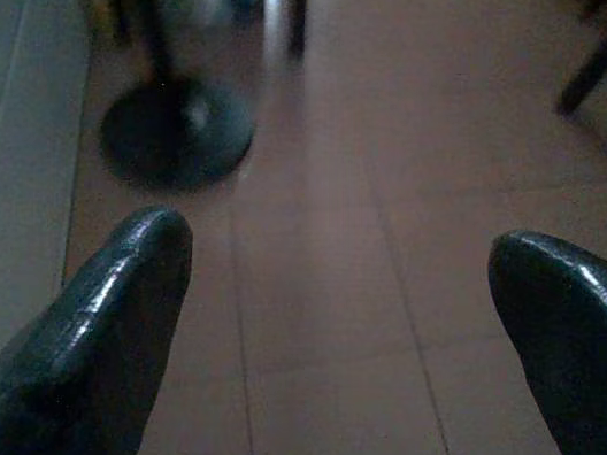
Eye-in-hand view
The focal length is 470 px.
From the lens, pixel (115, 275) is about 7.1 cm away.
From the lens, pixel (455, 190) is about 91.0 cm away.
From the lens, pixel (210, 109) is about 92.2 cm away.
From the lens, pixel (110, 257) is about 7.5 cm away.
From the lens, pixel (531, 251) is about 8.6 cm away.
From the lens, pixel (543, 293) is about 8.2 cm away.
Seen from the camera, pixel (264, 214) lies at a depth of 86.3 cm.
